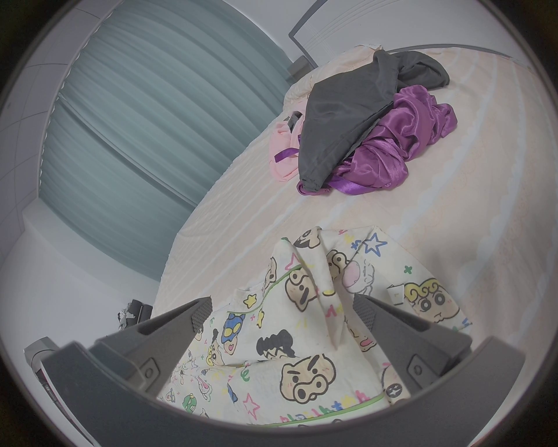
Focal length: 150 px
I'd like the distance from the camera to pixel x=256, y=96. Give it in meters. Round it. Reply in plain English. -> Along the camera's viewing axis, pixel x=256, y=96 is 1.12m out.
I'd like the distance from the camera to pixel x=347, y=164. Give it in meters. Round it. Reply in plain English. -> Along the camera's viewing axis, pixel x=347, y=164 is 0.19m out.
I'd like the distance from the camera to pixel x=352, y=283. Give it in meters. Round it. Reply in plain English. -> Along the camera's viewing axis, pixel x=352, y=283 is 0.13m out.
